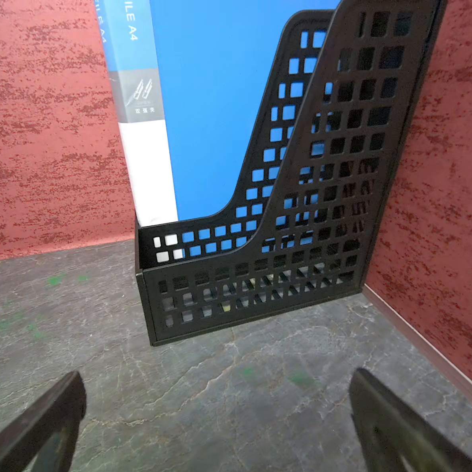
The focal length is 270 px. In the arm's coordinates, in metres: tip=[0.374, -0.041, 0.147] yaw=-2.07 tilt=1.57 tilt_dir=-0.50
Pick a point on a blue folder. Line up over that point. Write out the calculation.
Blue folder: pixel (210, 104)
Where the gripper would land: below the image
Error right in the image ≈ 0.000 m
Error up in the image ≈ 0.238 m
Image right, in the arm's axes = (cos(yaw), sin(yaw)) = (cos(-2.07), sin(-2.07)) = (-0.479, -0.878)
Image up, in the arm's axes = (-sin(yaw), cos(yaw)) = (0.878, -0.479)
Move = error right · image right + error up · image up = 0.000 · (-0.479, -0.878) + 0.238 · (0.878, -0.479) = (0.209, -0.114) m
Target = tip + move = (0.374, -0.041) + (0.209, -0.114) = (0.583, -0.155) m
Distance to move = √(0.209² + (-0.114)²) = 0.238 m
Already lined up (within 0.02 m)? 0.238 ≥ 0.02, so no
